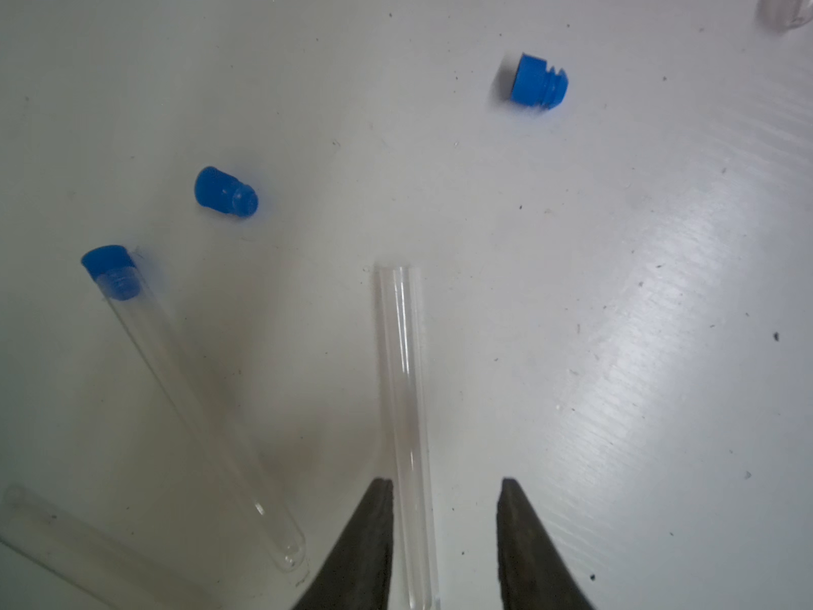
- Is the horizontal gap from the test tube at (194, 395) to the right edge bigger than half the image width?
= yes
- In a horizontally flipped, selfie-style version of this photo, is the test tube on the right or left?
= right
